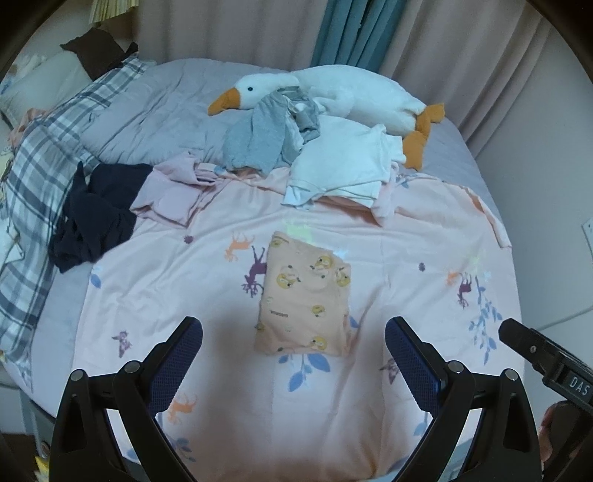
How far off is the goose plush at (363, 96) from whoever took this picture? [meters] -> 0.652m.
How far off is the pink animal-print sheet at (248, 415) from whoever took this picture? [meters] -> 0.363m.
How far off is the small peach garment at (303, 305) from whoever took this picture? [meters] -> 0.459m.
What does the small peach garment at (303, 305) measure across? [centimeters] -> 18.2cm.
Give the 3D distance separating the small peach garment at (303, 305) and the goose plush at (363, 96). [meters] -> 0.732m.
